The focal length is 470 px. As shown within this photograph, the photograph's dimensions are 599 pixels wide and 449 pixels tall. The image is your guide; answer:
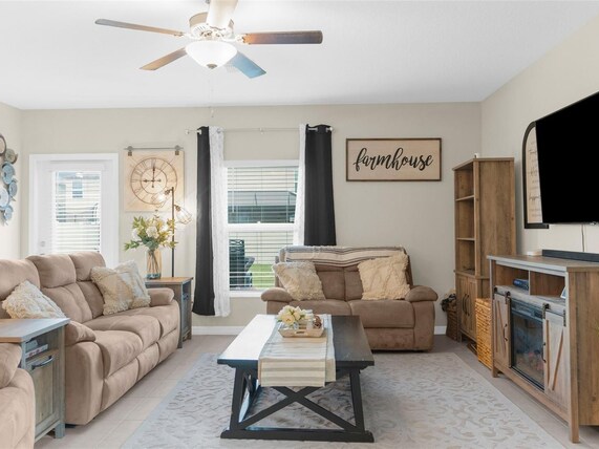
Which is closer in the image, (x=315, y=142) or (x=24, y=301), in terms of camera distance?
(x=24, y=301)

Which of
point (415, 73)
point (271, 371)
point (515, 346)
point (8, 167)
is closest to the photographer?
point (271, 371)

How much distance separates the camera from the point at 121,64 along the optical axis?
4.21 metres

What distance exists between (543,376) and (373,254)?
233 cm

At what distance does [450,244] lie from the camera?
549 cm

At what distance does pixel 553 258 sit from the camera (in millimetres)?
3410

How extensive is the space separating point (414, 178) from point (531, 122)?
152cm

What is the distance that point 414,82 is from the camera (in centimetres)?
475

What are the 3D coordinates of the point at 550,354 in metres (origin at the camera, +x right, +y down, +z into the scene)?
(1.57, 0.81, 2.96)

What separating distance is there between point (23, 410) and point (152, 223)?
3.20m

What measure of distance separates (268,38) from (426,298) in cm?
291

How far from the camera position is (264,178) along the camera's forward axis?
5.64 m

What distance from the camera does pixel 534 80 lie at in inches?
165

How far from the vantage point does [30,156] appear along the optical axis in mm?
5659

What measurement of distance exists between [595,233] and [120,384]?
3452mm

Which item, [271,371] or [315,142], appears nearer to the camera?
[271,371]

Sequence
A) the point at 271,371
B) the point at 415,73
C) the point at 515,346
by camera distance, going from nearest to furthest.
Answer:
the point at 271,371, the point at 515,346, the point at 415,73

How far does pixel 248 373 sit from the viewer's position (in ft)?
9.52

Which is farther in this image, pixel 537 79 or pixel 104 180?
pixel 104 180

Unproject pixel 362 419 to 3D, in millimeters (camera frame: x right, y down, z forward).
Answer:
(365, 1131, 2731)

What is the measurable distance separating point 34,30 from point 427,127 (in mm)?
4055

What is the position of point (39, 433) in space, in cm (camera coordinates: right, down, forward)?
(-140, 113, 251)

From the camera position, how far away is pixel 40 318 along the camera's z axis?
2914 mm
